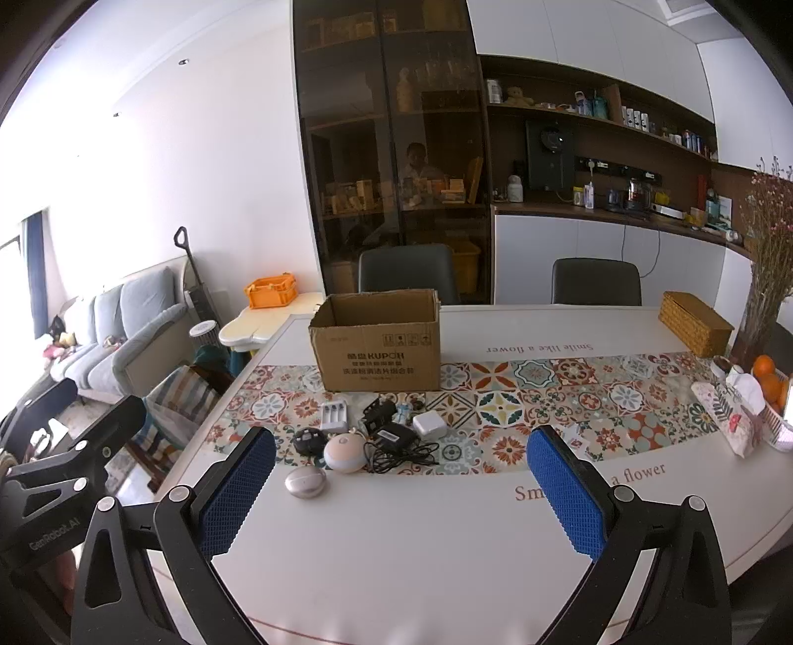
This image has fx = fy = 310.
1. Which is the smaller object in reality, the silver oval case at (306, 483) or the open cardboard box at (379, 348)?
the silver oval case
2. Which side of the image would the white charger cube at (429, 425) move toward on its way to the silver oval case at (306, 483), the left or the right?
left
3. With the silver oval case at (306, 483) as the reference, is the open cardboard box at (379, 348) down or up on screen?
up
